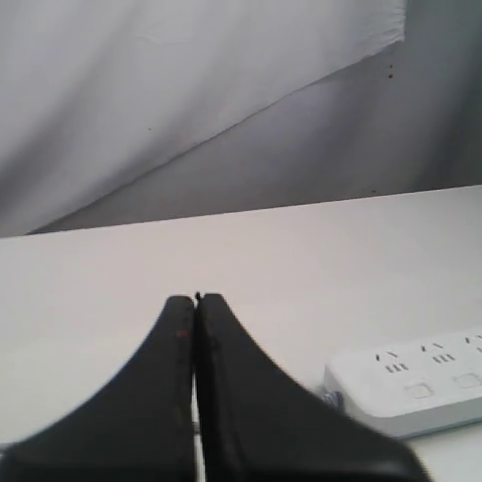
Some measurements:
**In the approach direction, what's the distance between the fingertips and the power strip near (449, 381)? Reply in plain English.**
The approach depth from the fingertips to the power strip near (449, 381) is about 20.1 centimetres.

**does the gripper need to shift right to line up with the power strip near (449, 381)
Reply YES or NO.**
YES

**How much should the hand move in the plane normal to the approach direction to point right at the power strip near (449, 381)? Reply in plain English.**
The alignment correction needed for the power strip near (449, 381) in the gripper frame is 18.9 centimetres to the right and 16.9 centimetres down.

